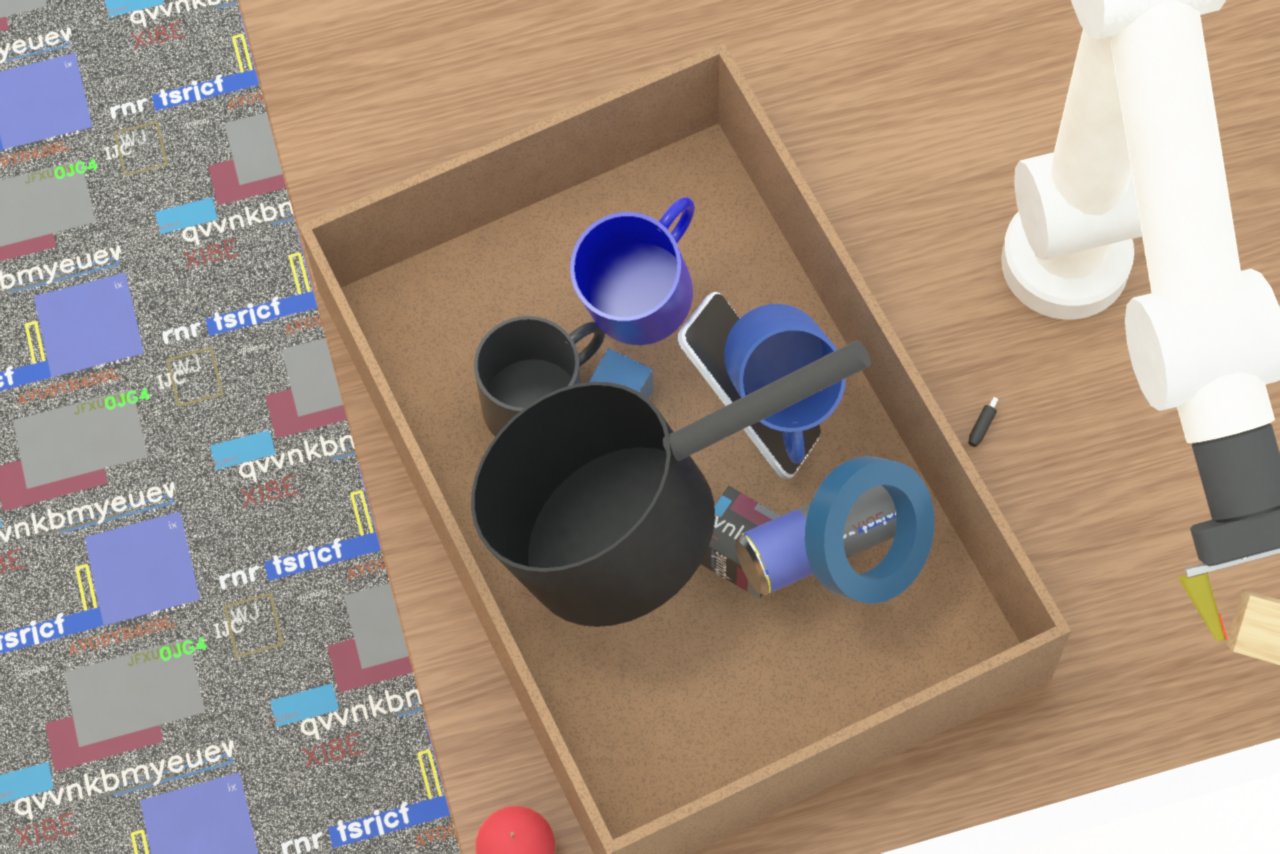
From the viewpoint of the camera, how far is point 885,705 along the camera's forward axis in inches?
81.48

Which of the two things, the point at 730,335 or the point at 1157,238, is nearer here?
the point at 1157,238

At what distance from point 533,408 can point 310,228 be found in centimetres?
27.2

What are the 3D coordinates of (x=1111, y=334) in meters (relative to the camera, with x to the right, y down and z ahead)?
(0.410, -0.080, 2.204)

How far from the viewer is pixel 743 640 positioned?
82.47 inches

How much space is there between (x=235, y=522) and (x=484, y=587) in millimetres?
1172

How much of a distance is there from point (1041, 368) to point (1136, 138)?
39.6 centimetres

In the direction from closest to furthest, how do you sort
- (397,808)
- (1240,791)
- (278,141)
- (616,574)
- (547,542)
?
(1240,791), (616,574), (547,542), (278,141), (397,808)

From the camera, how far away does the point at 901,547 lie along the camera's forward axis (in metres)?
2.027

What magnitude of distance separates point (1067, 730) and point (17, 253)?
1.728 metres

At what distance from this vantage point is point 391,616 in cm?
305.1

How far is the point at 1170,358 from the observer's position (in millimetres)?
1827

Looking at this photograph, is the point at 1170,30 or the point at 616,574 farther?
the point at 616,574

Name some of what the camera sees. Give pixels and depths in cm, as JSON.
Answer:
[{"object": "mug", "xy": [635, 274], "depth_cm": 214.1}]

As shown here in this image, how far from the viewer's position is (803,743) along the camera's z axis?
2.058 metres

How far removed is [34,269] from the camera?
325.3 centimetres

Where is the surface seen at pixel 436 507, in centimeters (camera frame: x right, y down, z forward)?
(-16.3, 6.4, 202.7)

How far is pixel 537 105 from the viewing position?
7.578 feet
